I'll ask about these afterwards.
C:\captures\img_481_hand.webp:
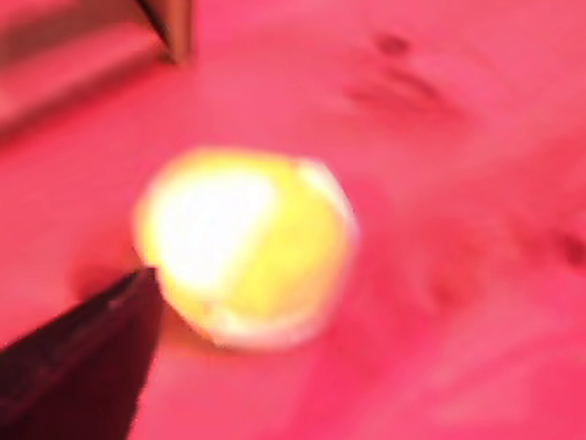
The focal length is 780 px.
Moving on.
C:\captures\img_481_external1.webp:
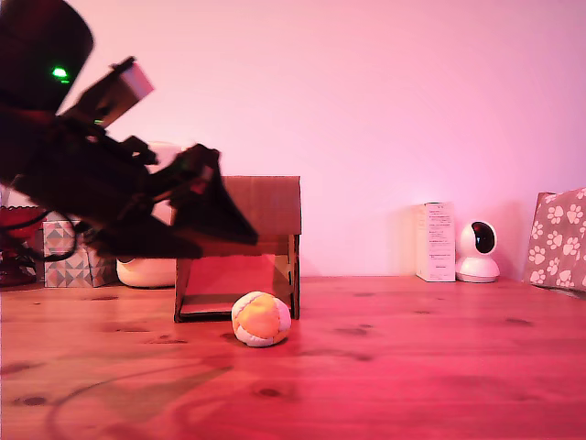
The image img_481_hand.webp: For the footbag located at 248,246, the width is 2.4 in.
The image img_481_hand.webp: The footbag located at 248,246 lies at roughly 8.5 in from the camera.
